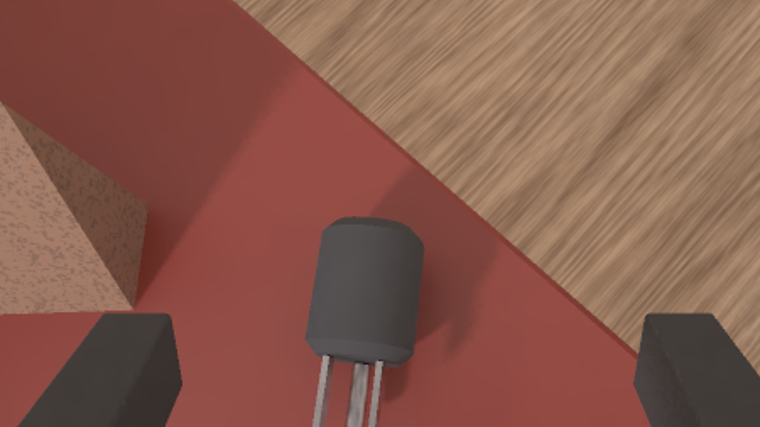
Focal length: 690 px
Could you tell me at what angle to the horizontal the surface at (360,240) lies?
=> 3°
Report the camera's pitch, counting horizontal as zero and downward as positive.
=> 71°
